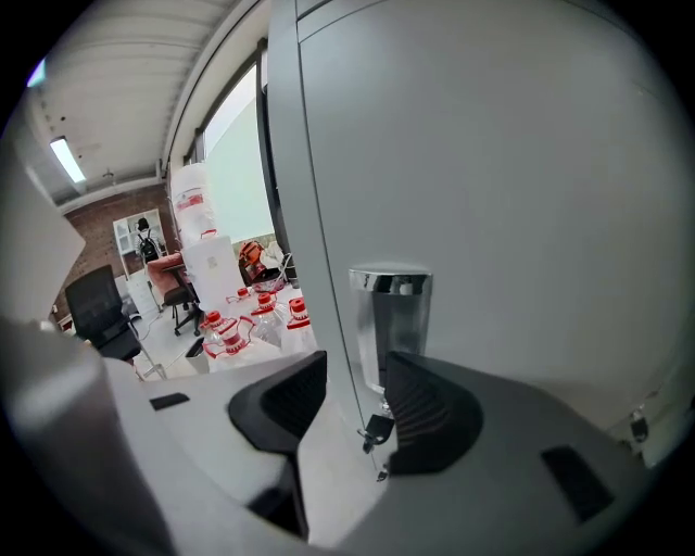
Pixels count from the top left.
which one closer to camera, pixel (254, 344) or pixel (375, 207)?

pixel (375, 207)

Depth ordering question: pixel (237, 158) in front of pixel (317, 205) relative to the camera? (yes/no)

no

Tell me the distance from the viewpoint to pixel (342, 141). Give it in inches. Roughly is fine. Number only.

3

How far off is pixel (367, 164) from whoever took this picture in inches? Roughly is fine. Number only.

3

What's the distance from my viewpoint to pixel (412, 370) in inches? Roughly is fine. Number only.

3

